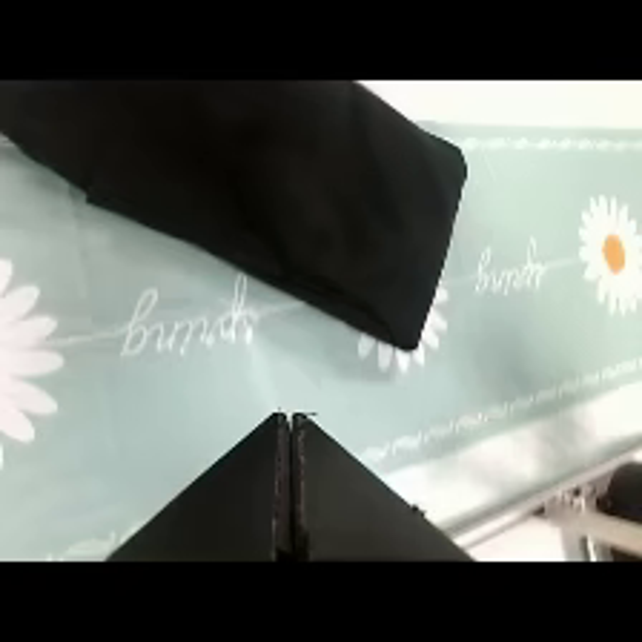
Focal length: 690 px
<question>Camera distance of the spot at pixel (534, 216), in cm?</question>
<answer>64.2 centimeters</answer>
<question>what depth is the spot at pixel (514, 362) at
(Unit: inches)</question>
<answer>23.6 inches</answer>
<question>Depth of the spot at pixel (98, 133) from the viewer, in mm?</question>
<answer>398 millimeters</answer>
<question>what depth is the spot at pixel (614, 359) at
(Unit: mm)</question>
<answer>688 millimeters</answer>
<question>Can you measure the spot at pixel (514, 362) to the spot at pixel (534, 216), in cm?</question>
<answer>14.5 centimeters</answer>
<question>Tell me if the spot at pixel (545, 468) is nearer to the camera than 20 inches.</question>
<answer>No</answer>
